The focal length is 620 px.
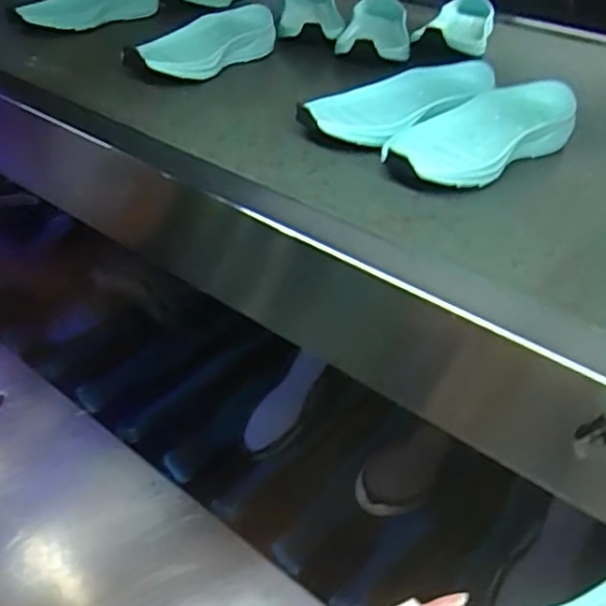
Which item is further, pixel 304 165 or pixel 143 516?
pixel 143 516

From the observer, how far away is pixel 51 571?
2.139ft

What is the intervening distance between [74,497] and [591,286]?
602 millimetres

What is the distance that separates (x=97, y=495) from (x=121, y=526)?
54 millimetres

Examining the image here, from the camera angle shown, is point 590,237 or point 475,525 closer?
point 590,237

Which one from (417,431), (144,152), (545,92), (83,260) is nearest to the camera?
(144,152)

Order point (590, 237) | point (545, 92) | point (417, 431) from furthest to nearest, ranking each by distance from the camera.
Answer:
point (417, 431) > point (545, 92) > point (590, 237)

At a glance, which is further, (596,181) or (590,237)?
(596,181)

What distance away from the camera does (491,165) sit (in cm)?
51.0

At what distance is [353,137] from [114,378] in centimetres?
56.4

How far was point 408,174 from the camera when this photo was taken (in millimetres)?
473

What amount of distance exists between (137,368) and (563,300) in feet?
2.214

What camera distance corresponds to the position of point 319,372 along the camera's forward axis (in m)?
0.870

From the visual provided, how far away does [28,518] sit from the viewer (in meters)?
0.696

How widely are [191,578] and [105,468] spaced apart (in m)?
0.179

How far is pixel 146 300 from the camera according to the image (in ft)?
2.986

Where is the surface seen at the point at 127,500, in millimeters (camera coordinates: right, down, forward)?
(-203, 229, 717)

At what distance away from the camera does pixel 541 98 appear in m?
0.581

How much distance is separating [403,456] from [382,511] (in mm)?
97

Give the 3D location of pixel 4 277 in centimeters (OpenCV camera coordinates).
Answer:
(-45.8, -3.9, 94.7)

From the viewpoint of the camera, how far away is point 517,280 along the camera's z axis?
0.397 metres

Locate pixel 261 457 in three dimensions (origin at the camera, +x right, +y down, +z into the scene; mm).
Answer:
(-55, 206, 822)

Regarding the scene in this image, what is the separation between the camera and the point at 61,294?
921 millimetres
